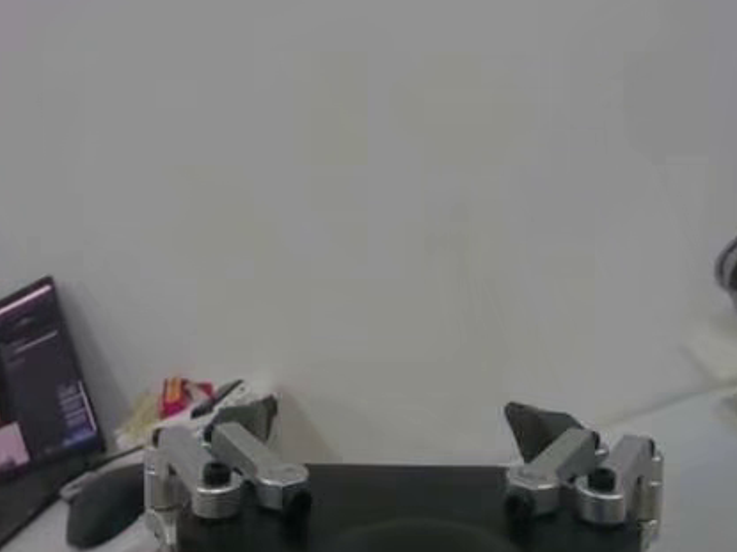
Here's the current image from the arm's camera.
sensor-to-pixel 206,36 distance: 69.8 cm
sensor-to-pixel 22,16 distance: 74.1 cm
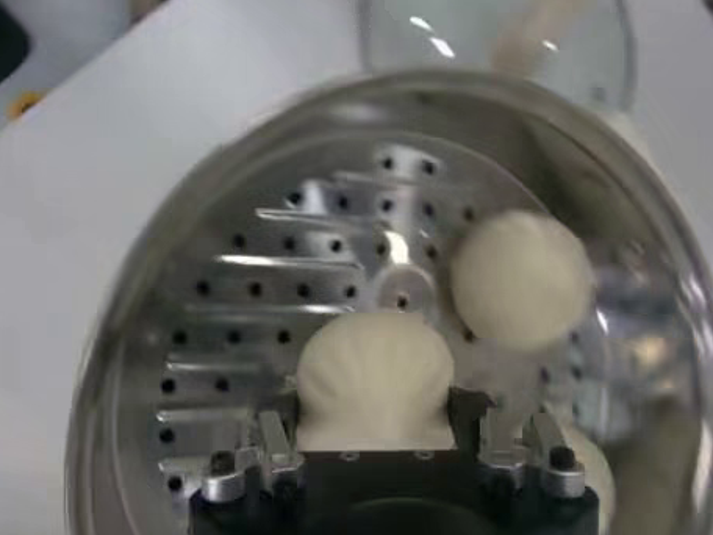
sensor-to-bun @ 374,384 distance: 21.7 cm
sensor-to-pixel 641,468 distance: 29.1 cm
